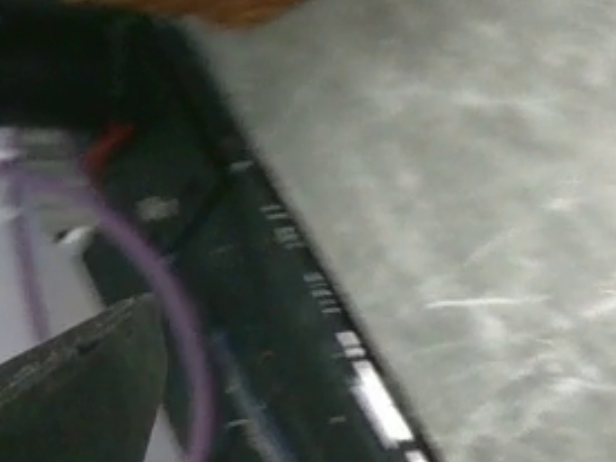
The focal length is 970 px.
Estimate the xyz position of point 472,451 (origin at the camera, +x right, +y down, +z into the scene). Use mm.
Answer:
(58, 78, 339)

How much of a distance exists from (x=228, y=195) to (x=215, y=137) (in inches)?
1.04

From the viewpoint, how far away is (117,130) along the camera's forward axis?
470mm

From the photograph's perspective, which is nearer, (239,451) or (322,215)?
(322,215)

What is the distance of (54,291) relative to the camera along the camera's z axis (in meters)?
0.526

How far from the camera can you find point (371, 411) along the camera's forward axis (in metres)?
0.371

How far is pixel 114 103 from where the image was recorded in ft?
1.509

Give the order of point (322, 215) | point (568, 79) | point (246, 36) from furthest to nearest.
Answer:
point (246, 36) > point (322, 215) > point (568, 79)

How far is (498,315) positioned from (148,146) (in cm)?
20.0

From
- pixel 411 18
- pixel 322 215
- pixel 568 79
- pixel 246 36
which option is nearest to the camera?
pixel 568 79

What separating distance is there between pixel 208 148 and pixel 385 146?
0.097 meters

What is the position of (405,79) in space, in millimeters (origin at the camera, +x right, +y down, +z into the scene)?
(36, -56, 353)

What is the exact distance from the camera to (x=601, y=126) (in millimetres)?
294

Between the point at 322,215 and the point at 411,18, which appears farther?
the point at 322,215

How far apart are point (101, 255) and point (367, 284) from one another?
0.171 metres

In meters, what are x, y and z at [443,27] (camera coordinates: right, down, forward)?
(0.048, -0.072, 0.339)

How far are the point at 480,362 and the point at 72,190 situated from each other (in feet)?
0.836

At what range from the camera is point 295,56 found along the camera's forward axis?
1.293 feet

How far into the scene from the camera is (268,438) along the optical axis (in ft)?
1.336

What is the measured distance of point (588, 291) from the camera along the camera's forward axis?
30.1cm

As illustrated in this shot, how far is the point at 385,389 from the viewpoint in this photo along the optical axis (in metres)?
0.367

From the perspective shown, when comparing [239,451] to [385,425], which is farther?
[239,451]

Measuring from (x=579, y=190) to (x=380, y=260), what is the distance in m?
0.090
